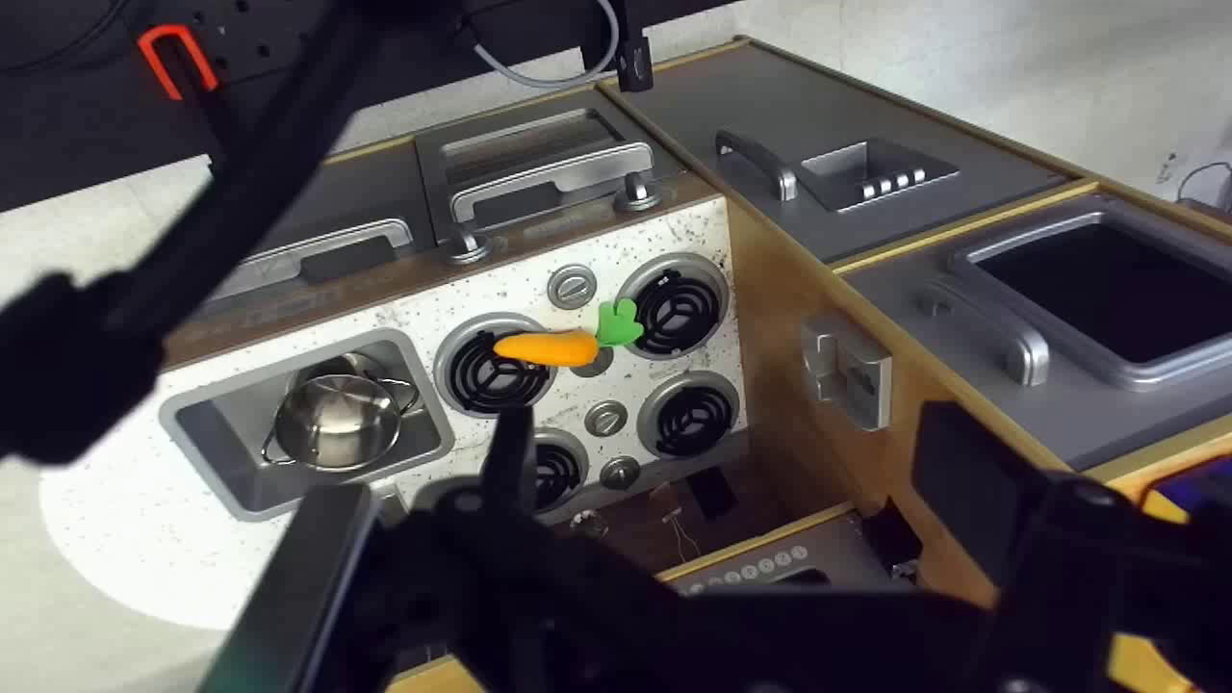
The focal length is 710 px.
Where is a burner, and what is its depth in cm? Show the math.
Position in the image: (498, 383)
Opposite edges: (454, 355), (529, 403)
Span in the image = √((529 − 454)² + (403 − 355)²) = 89 px
Physical span ≈ 10.3 cm
Depth = focal length × physical span ÷ span in the image = 710 × 10.3 ÷ 89 = 82.2 cm
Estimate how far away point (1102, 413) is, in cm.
44.7
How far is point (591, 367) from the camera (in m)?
0.798
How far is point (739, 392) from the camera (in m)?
0.871
